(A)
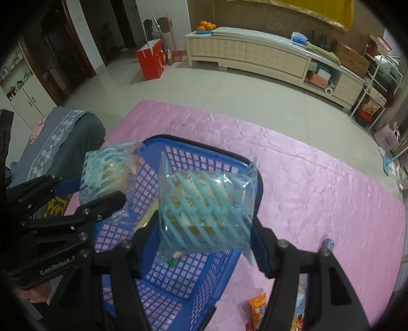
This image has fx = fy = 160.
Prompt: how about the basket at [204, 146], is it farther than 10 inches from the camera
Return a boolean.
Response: False

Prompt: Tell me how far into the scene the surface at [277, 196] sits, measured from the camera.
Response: About 11.0 inches

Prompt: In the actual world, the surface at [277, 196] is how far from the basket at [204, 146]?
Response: About 7.3 inches

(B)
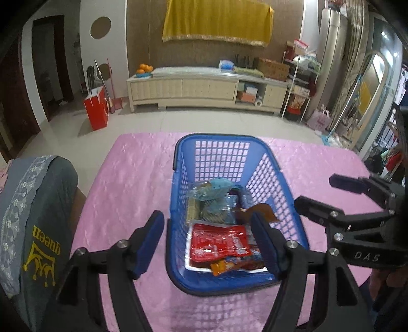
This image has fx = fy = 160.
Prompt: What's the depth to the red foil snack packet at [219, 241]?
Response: About 8.7 inches

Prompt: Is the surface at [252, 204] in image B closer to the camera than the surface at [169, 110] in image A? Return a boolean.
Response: True

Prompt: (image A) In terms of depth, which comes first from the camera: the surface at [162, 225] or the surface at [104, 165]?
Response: The surface at [162, 225]

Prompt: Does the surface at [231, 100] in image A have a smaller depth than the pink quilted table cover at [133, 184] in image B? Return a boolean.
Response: False

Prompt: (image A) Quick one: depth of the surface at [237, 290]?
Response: About 8.2 inches

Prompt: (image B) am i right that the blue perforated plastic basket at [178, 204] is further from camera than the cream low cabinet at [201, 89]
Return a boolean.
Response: False

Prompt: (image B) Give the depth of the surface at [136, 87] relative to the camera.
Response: About 50.3 inches

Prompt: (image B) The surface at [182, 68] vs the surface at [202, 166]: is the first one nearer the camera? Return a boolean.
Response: False

